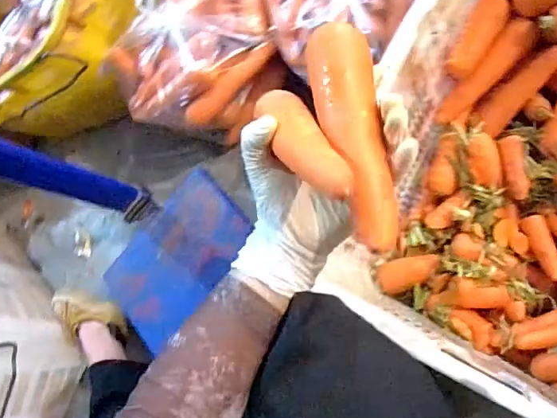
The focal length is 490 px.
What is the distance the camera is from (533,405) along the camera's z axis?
0.381m

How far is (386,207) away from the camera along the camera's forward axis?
1.076 feet

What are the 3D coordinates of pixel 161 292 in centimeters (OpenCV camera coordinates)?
(-21.4, 14.6, 86.2)

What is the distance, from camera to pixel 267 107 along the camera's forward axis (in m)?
0.391

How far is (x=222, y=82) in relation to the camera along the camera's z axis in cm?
80.0

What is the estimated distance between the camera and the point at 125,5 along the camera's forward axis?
2.948ft

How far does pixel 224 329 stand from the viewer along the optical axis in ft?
1.178

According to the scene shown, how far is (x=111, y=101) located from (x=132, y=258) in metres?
0.426

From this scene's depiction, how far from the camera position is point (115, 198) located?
35.48 inches

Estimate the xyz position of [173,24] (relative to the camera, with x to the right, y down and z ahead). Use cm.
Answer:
(-18.3, -32.1, 79.1)

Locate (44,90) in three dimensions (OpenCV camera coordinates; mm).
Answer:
(-453, -244, 856)

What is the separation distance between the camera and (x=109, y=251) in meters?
1.062

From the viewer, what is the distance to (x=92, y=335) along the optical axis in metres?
0.883
